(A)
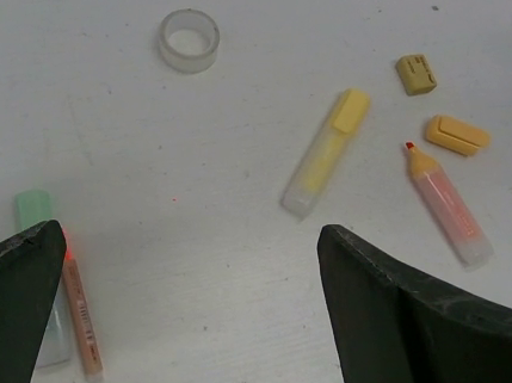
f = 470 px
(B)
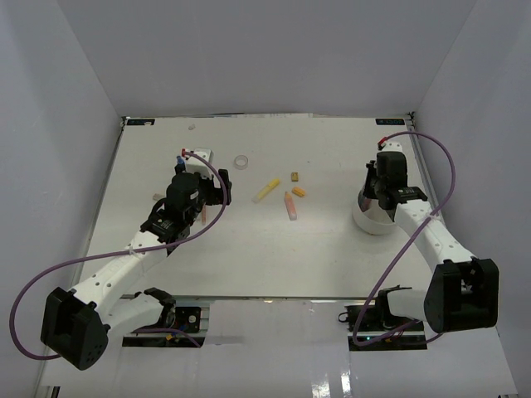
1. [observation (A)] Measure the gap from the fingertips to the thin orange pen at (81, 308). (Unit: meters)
0.191
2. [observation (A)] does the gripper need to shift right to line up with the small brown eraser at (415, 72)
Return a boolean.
true
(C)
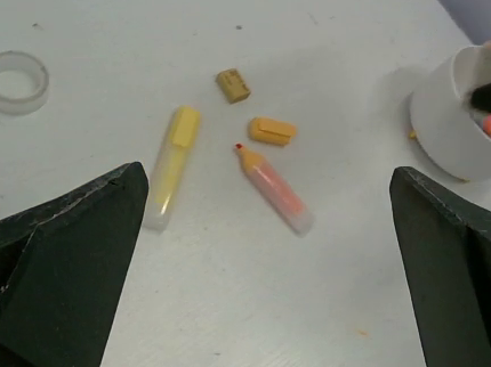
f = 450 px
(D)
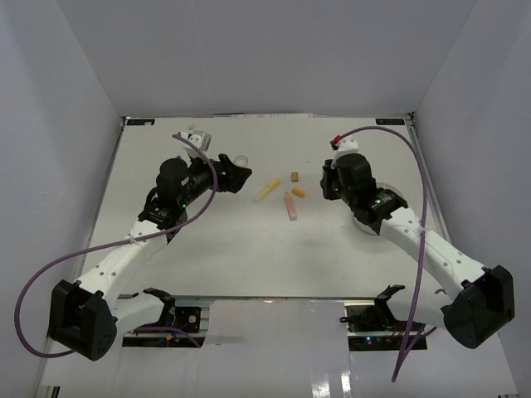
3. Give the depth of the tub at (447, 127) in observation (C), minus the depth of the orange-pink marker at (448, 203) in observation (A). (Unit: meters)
0.135
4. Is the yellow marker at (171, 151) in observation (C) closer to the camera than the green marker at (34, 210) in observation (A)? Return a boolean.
false
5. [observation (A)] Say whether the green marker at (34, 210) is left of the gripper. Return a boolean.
true
